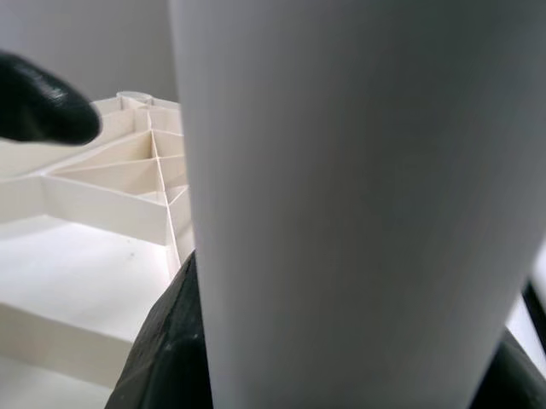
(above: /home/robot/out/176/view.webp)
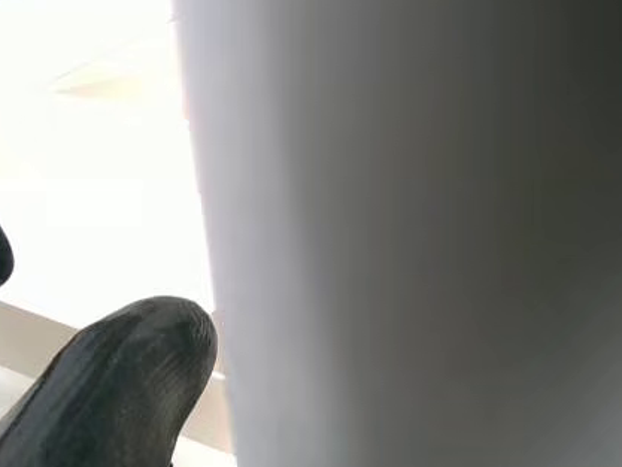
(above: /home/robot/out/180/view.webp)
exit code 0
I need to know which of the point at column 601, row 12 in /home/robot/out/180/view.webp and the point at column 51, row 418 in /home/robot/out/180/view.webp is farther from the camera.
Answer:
point at column 51, row 418 in /home/robot/out/180/view.webp
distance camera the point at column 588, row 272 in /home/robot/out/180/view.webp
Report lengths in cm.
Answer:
4.6
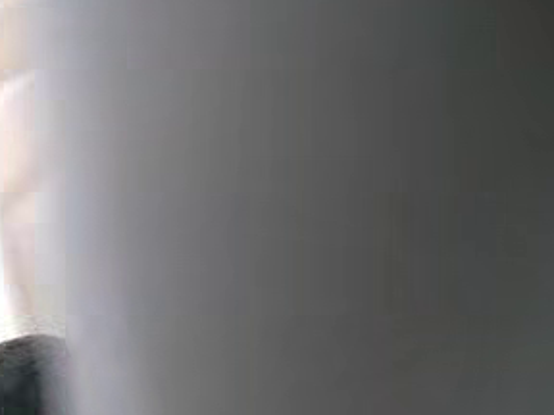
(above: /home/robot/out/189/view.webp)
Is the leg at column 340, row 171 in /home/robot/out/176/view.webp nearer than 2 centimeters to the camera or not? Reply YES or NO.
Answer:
NO.
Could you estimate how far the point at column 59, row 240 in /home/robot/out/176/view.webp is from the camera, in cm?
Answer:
24.0
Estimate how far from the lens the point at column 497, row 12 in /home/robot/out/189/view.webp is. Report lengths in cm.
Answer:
5.1
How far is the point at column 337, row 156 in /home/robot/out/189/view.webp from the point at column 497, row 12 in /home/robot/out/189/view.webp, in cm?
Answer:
1.4
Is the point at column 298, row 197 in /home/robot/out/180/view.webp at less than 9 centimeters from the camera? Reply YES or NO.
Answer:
YES.
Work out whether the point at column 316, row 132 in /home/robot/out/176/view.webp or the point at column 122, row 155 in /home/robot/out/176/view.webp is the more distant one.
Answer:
point at column 122, row 155 in /home/robot/out/176/view.webp
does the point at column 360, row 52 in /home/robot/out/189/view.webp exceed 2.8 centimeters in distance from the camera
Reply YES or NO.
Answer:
YES.
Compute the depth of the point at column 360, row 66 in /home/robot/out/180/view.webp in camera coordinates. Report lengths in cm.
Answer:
4.7
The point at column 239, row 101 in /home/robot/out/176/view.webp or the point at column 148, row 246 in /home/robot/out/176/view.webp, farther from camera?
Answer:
point at column 148, row 246 in /home/robot/out/176/view.webp
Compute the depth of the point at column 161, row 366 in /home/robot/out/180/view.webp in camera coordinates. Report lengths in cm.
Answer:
7.8
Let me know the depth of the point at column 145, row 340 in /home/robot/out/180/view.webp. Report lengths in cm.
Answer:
7.6
